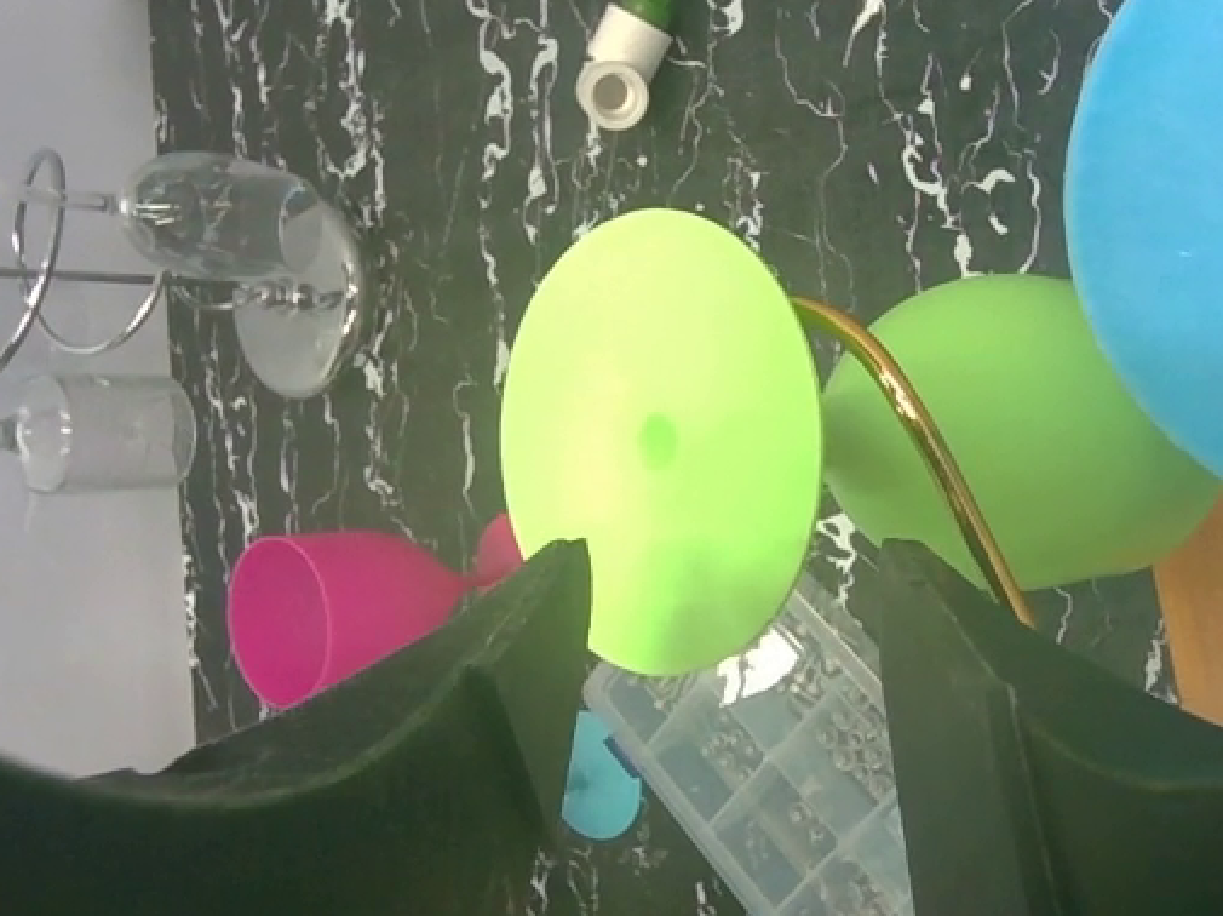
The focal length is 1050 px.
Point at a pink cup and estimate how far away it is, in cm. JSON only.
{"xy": [340, 594], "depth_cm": 49.1}
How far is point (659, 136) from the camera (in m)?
0.577
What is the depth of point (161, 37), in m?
0.849
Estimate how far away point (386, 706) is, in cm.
8.5
